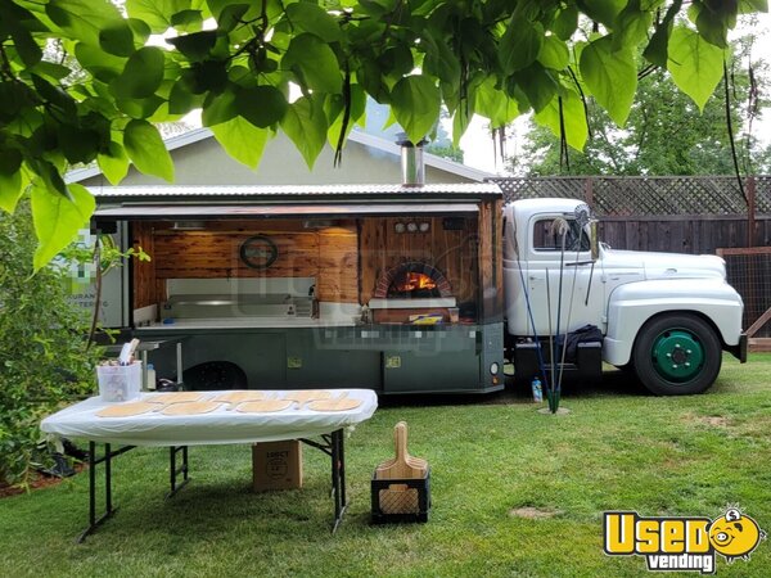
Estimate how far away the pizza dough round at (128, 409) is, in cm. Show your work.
Edge pixels: (97, 413), (159, 405)
Actual span ≈ 29.7 cm
Apparent span = sqrt((159 - 97)^2 + (413 - 405)^2) = 63 px
Focal length ≈ 630 px
Depth = focal length * actual span / apparent span = 630 * 29.7 / 63 = 297.0 cm
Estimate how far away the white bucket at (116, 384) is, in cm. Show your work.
Edge pixels: (97, 381), (142, 381)
Actual span ≈ 23.4 cm
Apparent span = 142 - 97 = 45 px
Depth = focal length * actual span / apparent span = 630 * 23.4 / 45 = 327.6 cm
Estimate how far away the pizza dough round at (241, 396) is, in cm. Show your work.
Edge pixels: (213, 398), (264, 395)
Actual span ≈ 27.2 cm
Apparent span = sqrt((264 - 213)^2 + (398 - 395)^2) = 51 px
Depth = focal length * actual span / apparent span = 630 * 27.2 / 51 = 336.0 cm
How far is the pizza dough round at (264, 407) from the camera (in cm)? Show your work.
Edge pixels: (236, 408), (291, 405)
Actual span ≈ 26.3 cm
Apparent span = sqrt((291 - 236)^2 + (408 - 405)^2) = 55 px
Depth = focal length * actual span / apparent span = 630 * 26.3 / 55 = 301.3 cm
